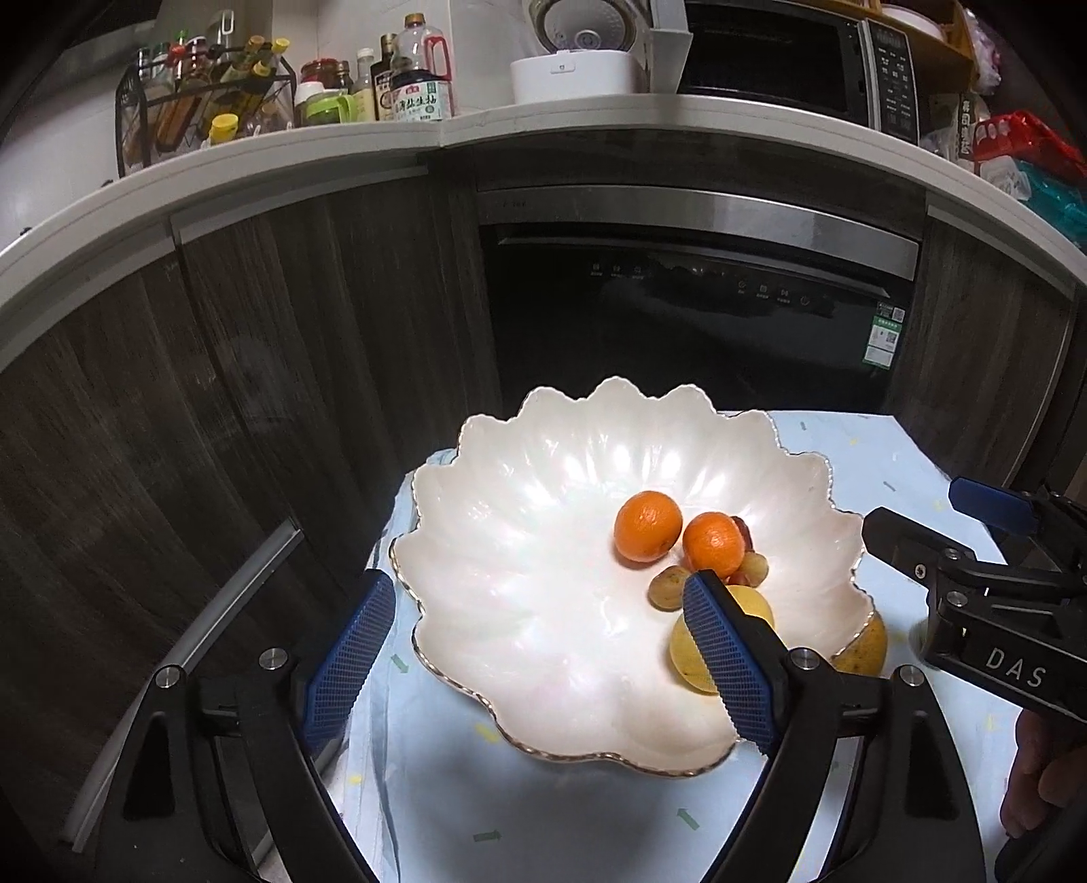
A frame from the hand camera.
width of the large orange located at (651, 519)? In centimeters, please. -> 4.6 cm
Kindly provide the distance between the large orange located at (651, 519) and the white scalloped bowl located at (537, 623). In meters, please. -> 0.093 m
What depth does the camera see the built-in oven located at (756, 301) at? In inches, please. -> 17.0 in
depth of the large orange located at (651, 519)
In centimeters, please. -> 24.4 cm
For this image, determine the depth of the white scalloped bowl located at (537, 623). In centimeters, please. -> 24.0 cm
